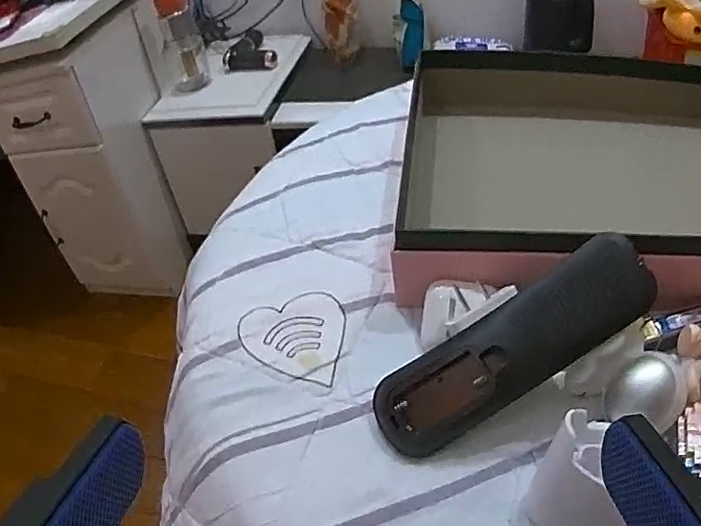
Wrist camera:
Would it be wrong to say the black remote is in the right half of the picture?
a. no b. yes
a.
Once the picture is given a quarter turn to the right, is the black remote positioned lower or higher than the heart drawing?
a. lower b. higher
a.
